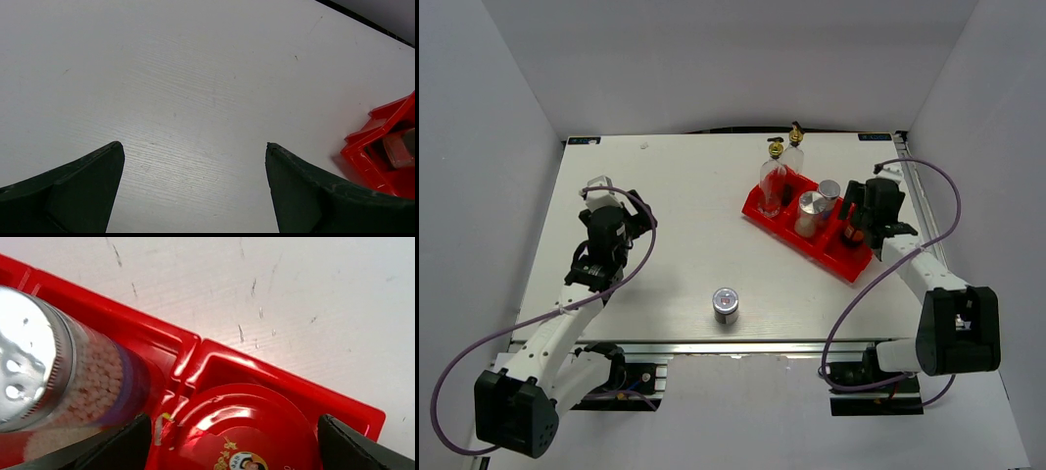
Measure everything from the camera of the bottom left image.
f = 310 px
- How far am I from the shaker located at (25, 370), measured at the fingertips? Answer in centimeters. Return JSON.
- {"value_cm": 8.7}
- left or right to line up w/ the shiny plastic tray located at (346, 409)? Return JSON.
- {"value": "right"}
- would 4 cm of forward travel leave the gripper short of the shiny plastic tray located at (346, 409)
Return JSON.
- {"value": false}
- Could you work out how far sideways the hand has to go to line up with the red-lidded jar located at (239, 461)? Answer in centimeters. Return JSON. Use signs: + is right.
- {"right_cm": 0.3}
